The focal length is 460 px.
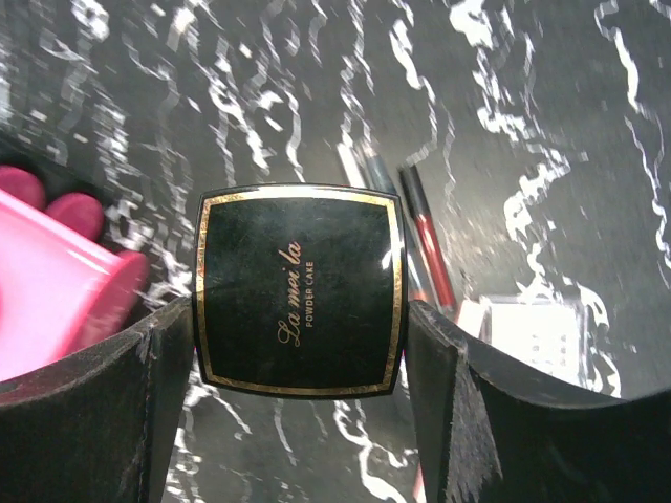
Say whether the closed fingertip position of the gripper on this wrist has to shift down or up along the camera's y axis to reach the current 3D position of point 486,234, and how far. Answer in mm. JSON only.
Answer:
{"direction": "up", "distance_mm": 31}

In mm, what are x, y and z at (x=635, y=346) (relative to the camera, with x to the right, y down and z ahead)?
(191, 60, 292)

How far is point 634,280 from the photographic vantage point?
0.297 m

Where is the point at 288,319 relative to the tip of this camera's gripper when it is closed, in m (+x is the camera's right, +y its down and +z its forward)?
(-0.002, 0.001, -0.017)

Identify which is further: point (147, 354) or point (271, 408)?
point (271, 408)

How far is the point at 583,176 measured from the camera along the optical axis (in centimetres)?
31.1

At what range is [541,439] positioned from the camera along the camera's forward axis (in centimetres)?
5.4

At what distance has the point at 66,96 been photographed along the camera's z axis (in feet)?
1.246

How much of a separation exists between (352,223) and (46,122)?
14.48 inches

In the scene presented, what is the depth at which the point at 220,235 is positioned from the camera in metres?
0.133

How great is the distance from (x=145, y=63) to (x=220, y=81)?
7.1cm

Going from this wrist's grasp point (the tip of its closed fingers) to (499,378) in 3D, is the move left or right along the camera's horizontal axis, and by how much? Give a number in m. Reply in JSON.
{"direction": "right", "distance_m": 0.041}

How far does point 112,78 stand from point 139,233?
138 mm

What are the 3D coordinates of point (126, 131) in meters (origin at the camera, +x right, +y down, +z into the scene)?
(-0.172, -0.098, 0.366)

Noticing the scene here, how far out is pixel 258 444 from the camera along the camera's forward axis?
1.038 feet

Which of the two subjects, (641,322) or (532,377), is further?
(641,322)

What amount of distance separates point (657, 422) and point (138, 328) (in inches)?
4.17

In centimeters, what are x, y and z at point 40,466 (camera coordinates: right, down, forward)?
(-4.1, 3.0, 6.0)

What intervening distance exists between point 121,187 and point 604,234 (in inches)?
14.07

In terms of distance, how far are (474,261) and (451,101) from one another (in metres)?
0.117

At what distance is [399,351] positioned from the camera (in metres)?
0.136

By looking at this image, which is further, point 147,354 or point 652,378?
point 652,378

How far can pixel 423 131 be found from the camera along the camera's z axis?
0.331 metres

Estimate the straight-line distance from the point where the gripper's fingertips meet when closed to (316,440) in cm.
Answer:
19.7

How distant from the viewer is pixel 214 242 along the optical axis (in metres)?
0.134

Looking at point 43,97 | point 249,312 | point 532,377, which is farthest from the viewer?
point 43,97

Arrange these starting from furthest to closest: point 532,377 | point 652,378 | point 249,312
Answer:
1. point 652,378
2. point 249,312
3. point 532,377
